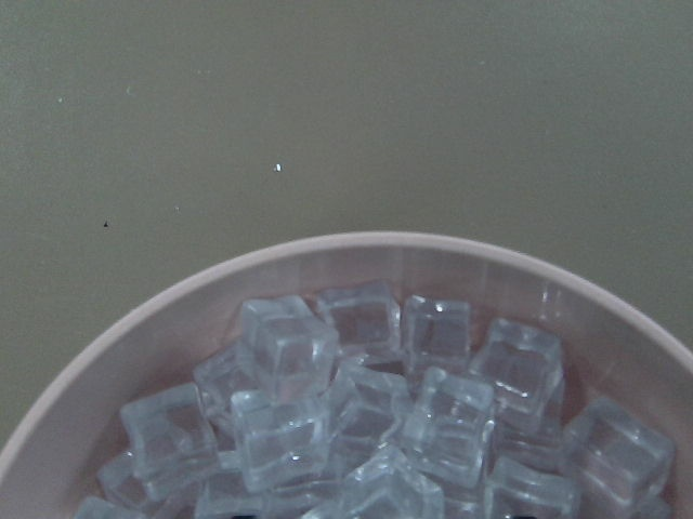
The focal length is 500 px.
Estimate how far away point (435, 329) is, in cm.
15.7
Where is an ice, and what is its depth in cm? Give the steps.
Position in the image: (169, 431)
Endpoints: (152, 396), (185, 486)
Size in the image = √((185 − 152)² + (486 − 396)²) = 96 px
Real size ≈ 2.8 cm
Depth = focal length × real size ÷ size in the image = 500 × 2.8 ÷ 96 = 14.6 cm
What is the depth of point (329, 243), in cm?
12.5
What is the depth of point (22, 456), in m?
0.12
